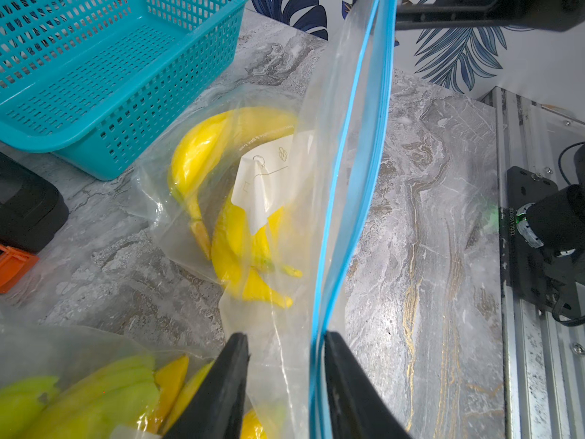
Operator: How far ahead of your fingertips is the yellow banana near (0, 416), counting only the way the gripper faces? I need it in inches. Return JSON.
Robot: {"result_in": 0.4}
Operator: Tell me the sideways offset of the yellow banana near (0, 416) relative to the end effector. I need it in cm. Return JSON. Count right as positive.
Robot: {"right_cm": -15.9}
